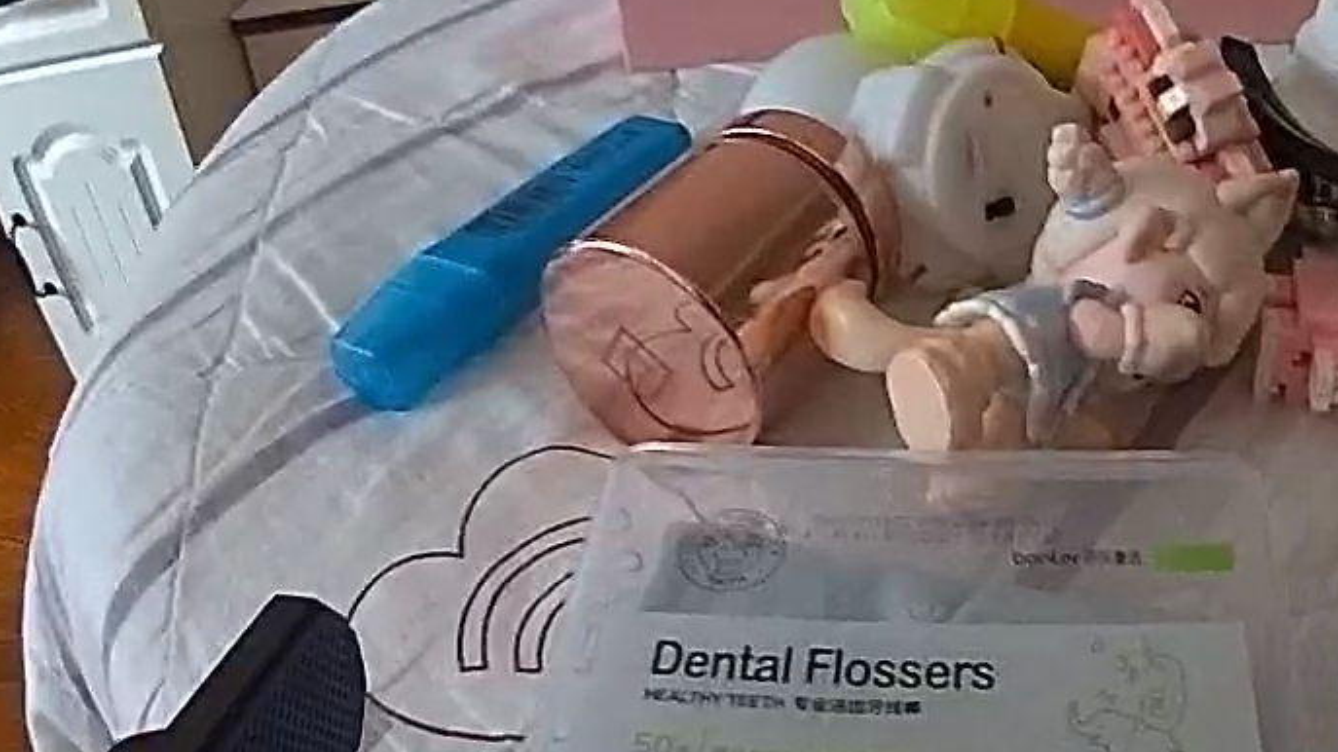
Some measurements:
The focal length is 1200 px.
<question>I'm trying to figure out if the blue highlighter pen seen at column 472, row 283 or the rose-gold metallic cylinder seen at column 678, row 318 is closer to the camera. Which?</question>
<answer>The rose-gold metallic cylinder.</answer>
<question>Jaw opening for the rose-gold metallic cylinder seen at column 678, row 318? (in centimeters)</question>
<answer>About 4 cm.</answer>
